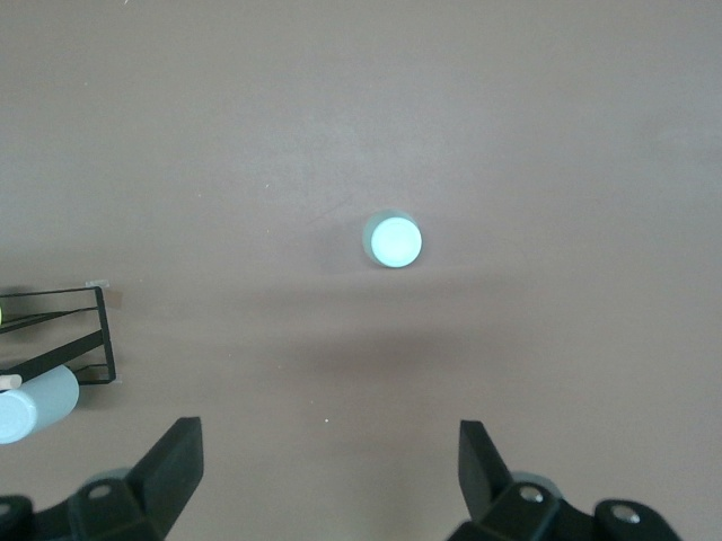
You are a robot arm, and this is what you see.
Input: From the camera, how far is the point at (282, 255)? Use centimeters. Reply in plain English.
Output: The point at (282, 255) is at a depth of 57.1 centimeters.
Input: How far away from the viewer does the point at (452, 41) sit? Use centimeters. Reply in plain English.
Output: The point at (452, 41) has a depth from the camera of 53.7 centimeters.
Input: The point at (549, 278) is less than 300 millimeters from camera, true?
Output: No
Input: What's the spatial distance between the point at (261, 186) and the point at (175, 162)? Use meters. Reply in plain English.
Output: The direct distance between the point at (261, 186) and the point at (175, 162) works out to 0.113 meters.
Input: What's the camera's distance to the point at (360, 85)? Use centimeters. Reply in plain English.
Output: The point at (360, 85) sits 54.3 centimeters from the camera.
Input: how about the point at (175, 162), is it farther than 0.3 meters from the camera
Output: Yes
